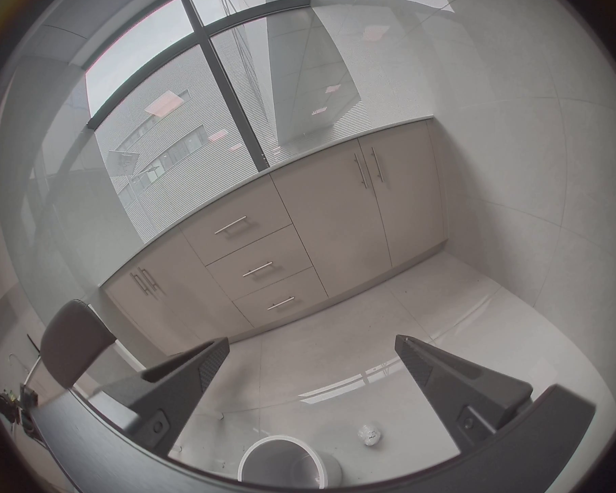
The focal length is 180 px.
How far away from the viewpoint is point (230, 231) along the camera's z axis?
2.267 feet

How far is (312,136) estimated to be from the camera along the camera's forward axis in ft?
3.53

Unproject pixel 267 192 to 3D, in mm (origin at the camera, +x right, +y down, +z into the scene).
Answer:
(-155, -208, 658)

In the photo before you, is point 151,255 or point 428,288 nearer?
point 151,255

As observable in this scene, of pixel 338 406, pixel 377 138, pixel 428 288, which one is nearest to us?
pixel 338 406

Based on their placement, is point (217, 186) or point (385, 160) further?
point (217, 186)

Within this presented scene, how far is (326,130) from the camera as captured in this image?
3.525 feet

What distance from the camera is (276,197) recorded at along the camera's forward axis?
0.67m

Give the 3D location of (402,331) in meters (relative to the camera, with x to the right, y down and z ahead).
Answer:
(0.425, 0.378, 0.678)

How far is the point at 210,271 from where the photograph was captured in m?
0.74

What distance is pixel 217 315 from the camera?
0.84 metres

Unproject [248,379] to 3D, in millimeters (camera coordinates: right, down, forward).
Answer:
(-306, 681, 740)

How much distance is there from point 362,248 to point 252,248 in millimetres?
499

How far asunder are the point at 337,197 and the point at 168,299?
995 mm

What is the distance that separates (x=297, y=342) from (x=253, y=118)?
1336 mm

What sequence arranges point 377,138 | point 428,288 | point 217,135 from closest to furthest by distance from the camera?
point 377,138 → point 428,288 → point 217,135

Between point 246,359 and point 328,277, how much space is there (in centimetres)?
66.8

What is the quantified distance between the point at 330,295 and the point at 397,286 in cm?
38.9

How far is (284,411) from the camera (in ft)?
1.80

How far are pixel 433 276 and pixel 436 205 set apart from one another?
15.23 inches

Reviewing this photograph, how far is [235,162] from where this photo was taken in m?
1.05

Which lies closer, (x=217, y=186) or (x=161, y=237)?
(x=161, y=237)

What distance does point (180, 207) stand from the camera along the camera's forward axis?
1106 millimetres
